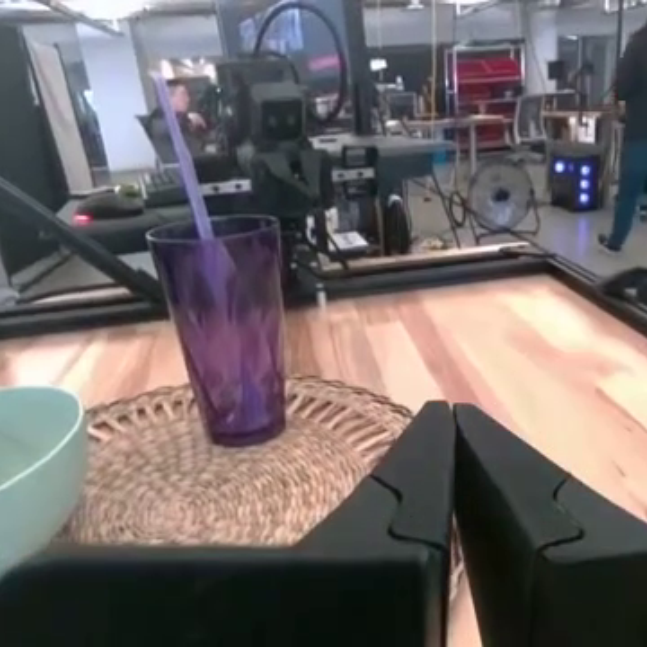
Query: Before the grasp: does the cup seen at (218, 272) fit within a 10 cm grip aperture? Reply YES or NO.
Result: YES.
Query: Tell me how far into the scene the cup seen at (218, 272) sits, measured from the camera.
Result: 37.5 cm.
